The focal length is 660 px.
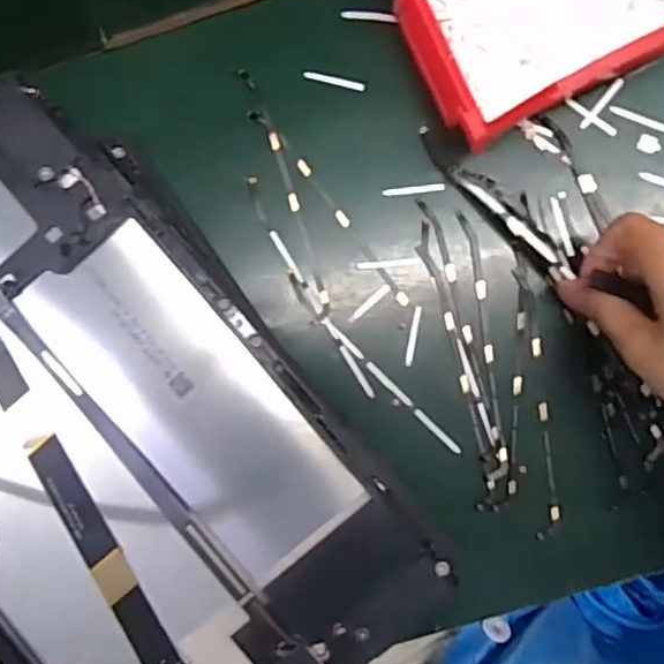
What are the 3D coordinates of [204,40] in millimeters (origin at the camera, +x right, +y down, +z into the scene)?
(-69, -155, 351)

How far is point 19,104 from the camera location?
0.221 meters

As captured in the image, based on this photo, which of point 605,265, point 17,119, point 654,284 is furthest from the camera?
point 605,265

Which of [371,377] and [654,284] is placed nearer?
[654,284]

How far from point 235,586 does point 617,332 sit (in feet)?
0.684

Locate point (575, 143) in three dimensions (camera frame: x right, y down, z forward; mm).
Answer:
(125, -98, 370)

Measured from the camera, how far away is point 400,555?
23.4cm

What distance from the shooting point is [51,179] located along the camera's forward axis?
22.6 cm

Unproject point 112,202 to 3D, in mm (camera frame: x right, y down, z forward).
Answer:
(-78, -46, 227)

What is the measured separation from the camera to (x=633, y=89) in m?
0.372

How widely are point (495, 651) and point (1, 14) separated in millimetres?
537

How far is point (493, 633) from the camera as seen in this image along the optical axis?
0.485 metres

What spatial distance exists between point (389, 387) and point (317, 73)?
174 millimetres

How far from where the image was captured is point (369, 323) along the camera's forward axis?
362mm

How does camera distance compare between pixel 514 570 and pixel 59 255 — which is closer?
pixel 59 255

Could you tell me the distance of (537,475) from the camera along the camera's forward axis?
0.366 metres

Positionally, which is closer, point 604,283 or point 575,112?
point 604,283

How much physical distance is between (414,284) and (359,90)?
108 millimetres

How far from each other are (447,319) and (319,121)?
126 millimetres

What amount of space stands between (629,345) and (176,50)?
0.876 ft

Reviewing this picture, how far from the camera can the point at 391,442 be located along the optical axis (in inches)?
14.28

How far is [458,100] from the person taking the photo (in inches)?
13.03

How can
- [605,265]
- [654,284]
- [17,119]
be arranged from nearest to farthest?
[17,119] → [654,284] → [605,265]
